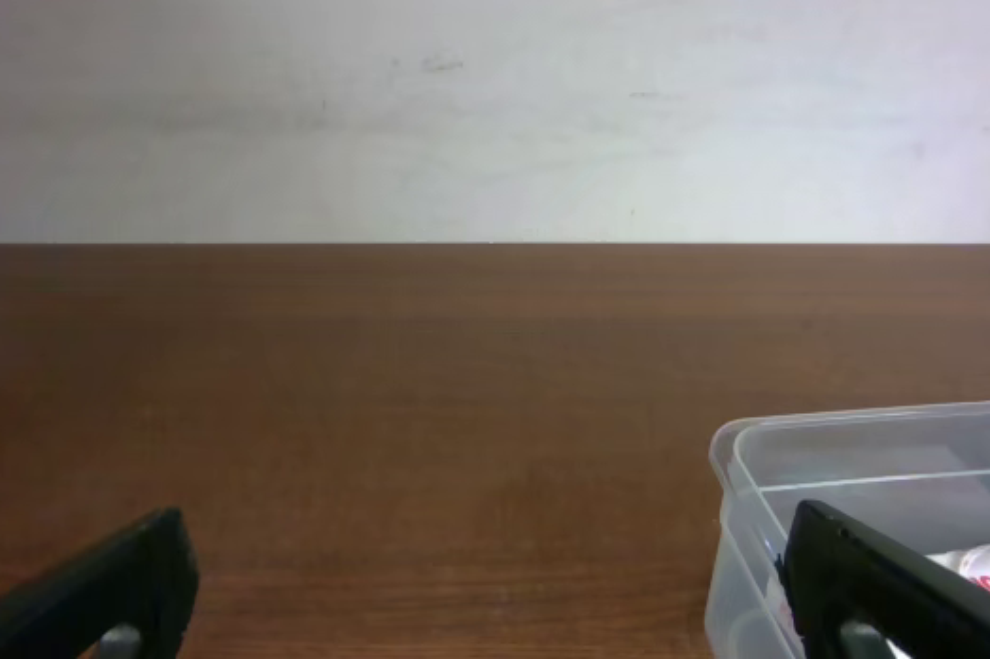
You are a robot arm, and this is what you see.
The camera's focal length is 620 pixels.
In the left-right direction, the container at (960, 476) is displaced from the claw by 19.3 centimetres right.
Depth-wise, along the approach, the container lies in front of the fingers by 12.8 centimetres.
